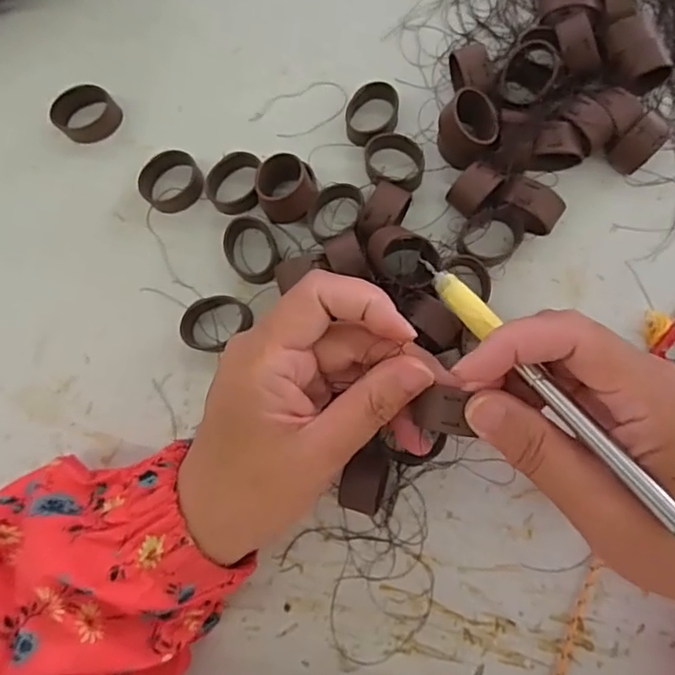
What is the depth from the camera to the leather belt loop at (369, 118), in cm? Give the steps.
Edge pixels: (365, 83), (365, 146)
Real size parallel to the image plane ≈ 3.7 cm
Size in the image = 146 - 83 = 63 px
Focal length ≈ 590 px
Distance from the camera = focal length × real size / size in the image = 590 × 3.7 / 63 = 34.7 cm
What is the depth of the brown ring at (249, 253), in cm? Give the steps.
Edge pixels: (251, 216), (251, 284)
Real size parallel to the image plane ≈ 3.8 cm
Size in the image = 284 - 216 = 68 px
Distance from the camera = focal length × real size / size in the image = 590 × 3.8 / 68 = 33.0 cm
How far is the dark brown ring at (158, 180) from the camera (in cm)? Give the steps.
Edge pixels: (137, 181), (204, 181)
Real size parallel to the image plane ≈ 3.9 cm
Size in the image = 204 - 137 = 67 px
Distance from the camera = focal length × real size / size in the image = 590 × 3.9 / 67 = 34.3 cm
